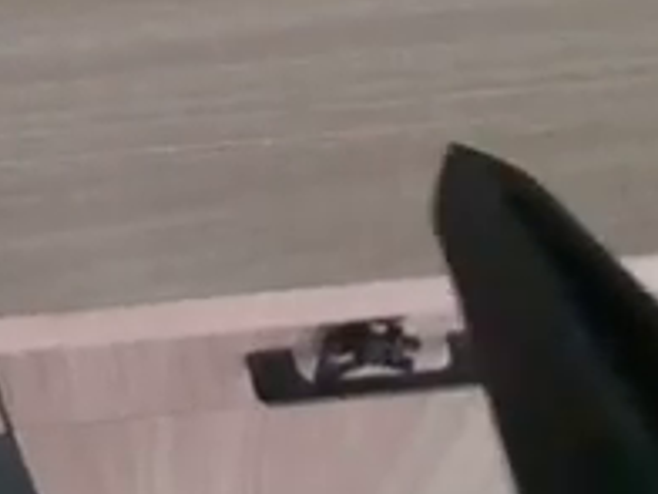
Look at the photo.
> Report the depth value at the spot at (404, 280).
(a) 15.6 inches (b) 9.4 inches
a
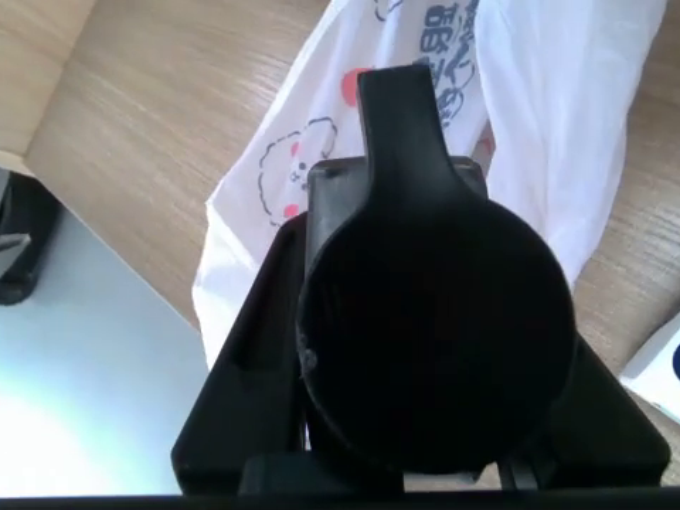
> Report the depth value at the spot at (43, 386).
(a) 189.1 inches (b) 105.4 inches (c) 58.8 inches (d) 339.1 inches
c
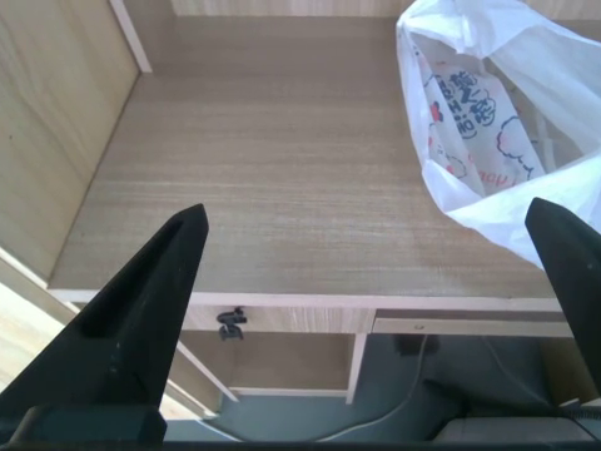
> Report the depth value at the spot at (44, 226).
(a) 5.0 inches (b) 8.8 inches (c) 15.3 inches (d) 2.9 inches
c
